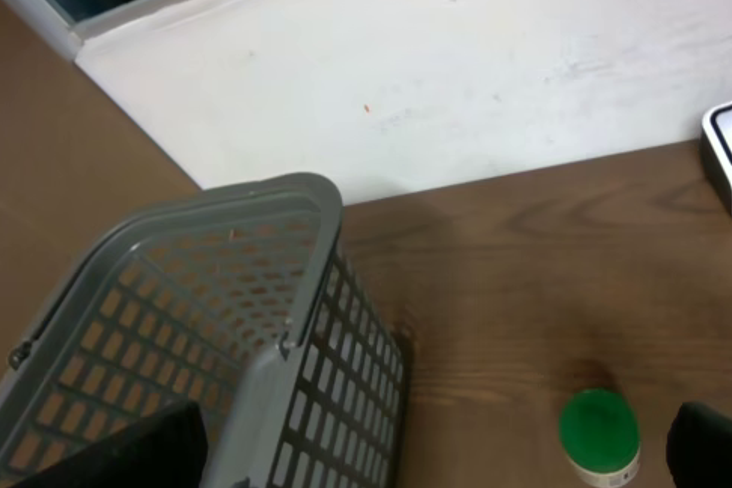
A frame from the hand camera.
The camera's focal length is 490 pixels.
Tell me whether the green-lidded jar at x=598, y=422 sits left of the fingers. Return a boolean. false
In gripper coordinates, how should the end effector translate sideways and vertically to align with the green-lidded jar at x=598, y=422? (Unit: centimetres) right: 14.1 cm / down: 23.9 cm
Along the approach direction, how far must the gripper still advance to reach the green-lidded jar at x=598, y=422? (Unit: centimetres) 24.0 cm
